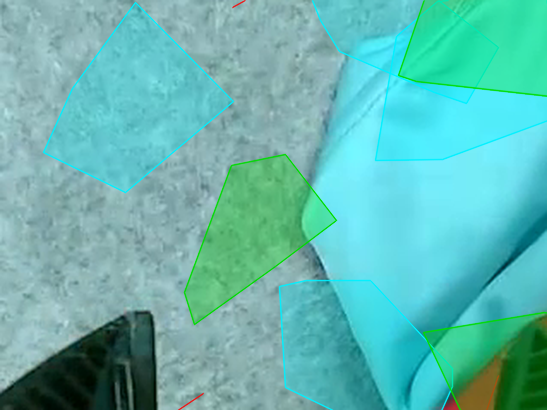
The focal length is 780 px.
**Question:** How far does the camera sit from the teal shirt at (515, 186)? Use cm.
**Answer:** Roughly 21 cm from the viewpoint.

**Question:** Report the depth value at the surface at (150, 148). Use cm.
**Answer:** I'd say 23 cm.

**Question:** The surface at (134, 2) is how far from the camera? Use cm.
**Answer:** The surface at (134, 2) sits about 22 cm away.

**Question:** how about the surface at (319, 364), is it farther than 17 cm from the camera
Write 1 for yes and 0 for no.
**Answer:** 1

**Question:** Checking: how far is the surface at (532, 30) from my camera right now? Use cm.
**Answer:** 20 cm from the camera.

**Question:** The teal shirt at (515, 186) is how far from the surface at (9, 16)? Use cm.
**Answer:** Looks like 15 cm.

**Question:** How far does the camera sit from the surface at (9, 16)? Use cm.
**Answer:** Estimated at 22 cm.

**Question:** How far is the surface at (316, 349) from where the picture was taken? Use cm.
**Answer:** It's 24 cm away.

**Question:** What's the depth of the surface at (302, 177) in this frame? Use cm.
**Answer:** The depth is 23 cm.

